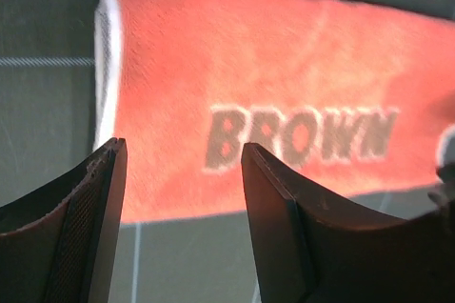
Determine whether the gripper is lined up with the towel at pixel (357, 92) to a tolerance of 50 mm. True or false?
false
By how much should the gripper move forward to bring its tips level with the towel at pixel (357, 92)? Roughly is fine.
About 7 cm.
